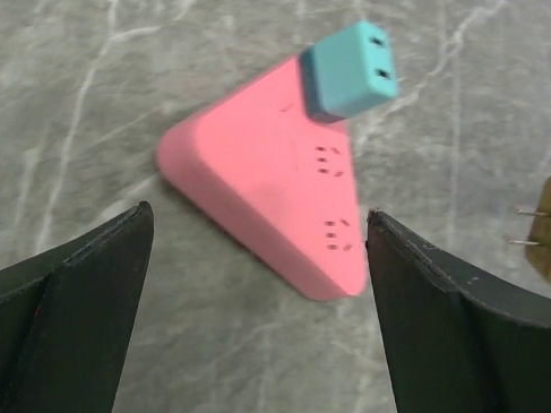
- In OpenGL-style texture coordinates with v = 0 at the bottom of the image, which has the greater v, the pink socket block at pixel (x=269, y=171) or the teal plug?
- the teal plug
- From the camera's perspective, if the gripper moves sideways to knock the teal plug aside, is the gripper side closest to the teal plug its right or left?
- right
